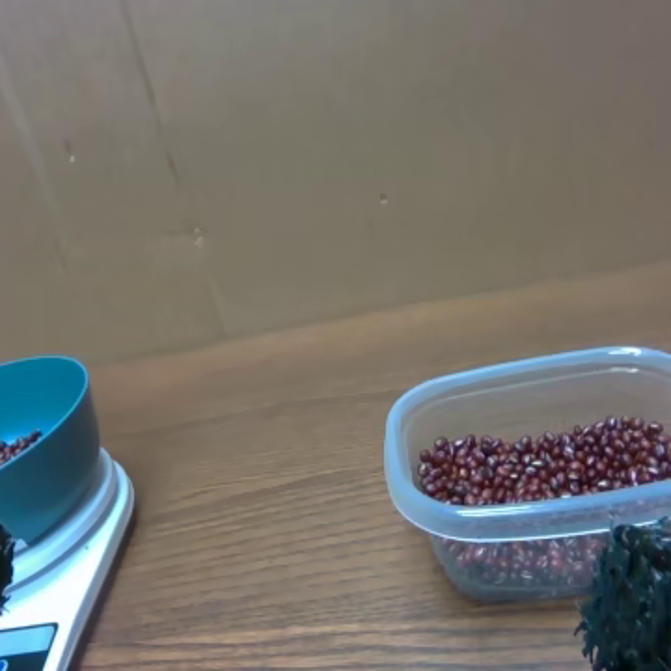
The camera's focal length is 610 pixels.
Does the end effector have to travel left to line up with the bright blue bowl at 21,397?
Yes.

Along the gripper's pointing direction, would the white scale at 62,565 lie beyond a 32 cm advance?
No.

I need to line up with the white scale at 62,565. How far sideways? [centimeters]
Roughly 14.5 cm left.

In this wrist-cam shot, should you move up or down to point straight at the white scale at 62,565?
Down, in its own frame.

Estimate how much forward motion is left before the fingertips draw level with the bright blue bowl at 21,397. [centimeters]
31.2 cm forward.

